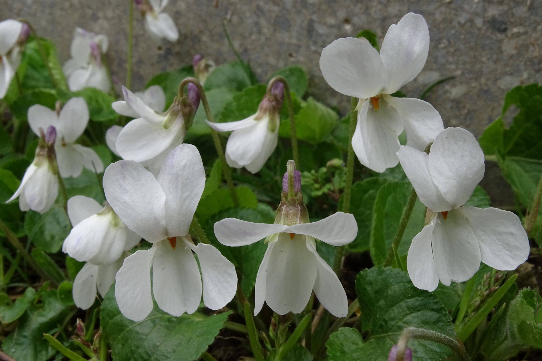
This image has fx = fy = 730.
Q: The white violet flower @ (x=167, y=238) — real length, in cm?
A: 2.1 cm
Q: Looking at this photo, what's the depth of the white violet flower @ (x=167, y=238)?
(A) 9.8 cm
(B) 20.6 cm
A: (A) 9.8 cm
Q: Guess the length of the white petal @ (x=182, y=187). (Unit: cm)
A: 1.2 cm
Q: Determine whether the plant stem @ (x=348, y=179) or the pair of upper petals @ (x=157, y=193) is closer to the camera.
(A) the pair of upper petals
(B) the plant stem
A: (A) the pair of upper petals
